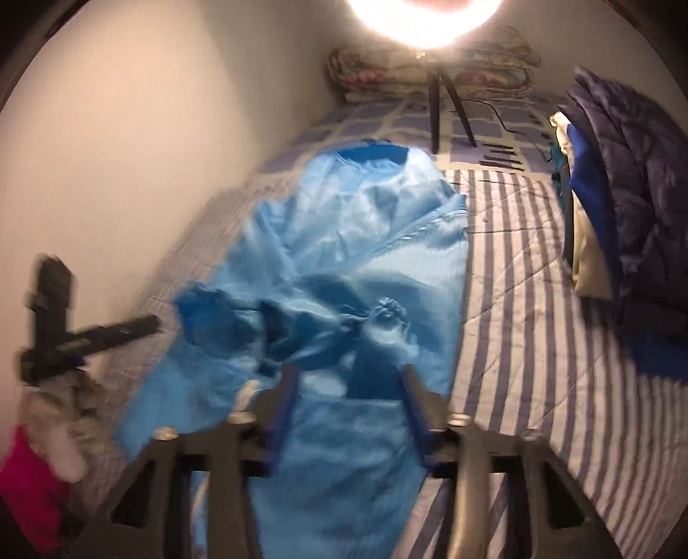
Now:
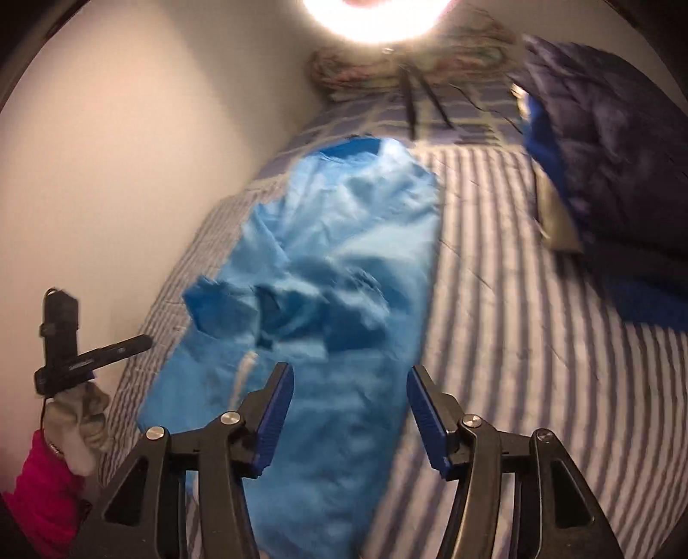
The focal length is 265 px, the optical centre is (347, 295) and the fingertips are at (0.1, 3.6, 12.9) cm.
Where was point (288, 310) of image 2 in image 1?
[297, 335]
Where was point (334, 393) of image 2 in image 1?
[353, 442]
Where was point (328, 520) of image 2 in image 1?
out of view
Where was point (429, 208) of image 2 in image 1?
[459, 233]
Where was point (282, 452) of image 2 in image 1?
[289, 499]
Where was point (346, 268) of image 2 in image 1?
[368, 293]
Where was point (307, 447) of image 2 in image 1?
[318, 497]
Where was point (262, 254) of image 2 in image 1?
[266, 261]
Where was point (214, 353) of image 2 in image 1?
[206, 373]
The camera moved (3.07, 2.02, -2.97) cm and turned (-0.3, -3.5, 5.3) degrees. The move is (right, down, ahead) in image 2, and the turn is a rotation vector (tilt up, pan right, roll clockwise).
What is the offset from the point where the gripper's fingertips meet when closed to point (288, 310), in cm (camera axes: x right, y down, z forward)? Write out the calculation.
Same point in image 1: (297, 335)
Lens distortion: small
Without the rotation = (297, 335) rotated by (0.3, 3.5, -5.3) degrees = (317, 337)
Disparity in x = 317 - 288 = 29 px
Pixels from centre = 317 - 347 = -30 px
Depth = (focal length · move right - pixels from centre · move ahead) / disparity = (265 · 3.07 - (-30) · (-2.97)) / 29 = (813.55 - 89.1) / 29 = 724.45 / 29 = 25.0 cm
Right of the camera ≈ -5.7 cm
Down from the camera ≈ 1.5 cm
From the fingertips = (right, down, depth) - fingertips = (-5.7, 1.5, 25.0) - (0.1, 3.6, 12.9) = (-5.8, -2.1, 12.1) cm
Between the fingers? no
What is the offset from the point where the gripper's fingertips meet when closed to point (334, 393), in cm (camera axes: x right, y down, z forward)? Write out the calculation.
Same point in image 1: (353, 442)
Lens distortion: significant, but it mostly cancels in the depth
Without the rotation = (353, 442) rotated by (0.3, 3.5, -5.3) degrees = (383, 439)
Disparity in x = 383 - 334 = 49 px
Pixels from centre = 383 - 347 = 36 px
Depth = (focal length · move right - pixels from centre · move ahead) / disparity = (265 · 3.07 - 36 · (-2.97)) / 49 = (813.55 - (-106.92)) / 49 = 920.47 / 49 = 18.8 cm
Right of the camera ≈ -1.0 cm
Down from the camera ≈ 7.3 cm
From the fingertips = (right, down, depth) - fingertips = (-1.0, 7.3, 18.8) - (0.1, 3.6, 12.9) = (-1.1, 3.7, 5.9) cm
Between the fingers? no
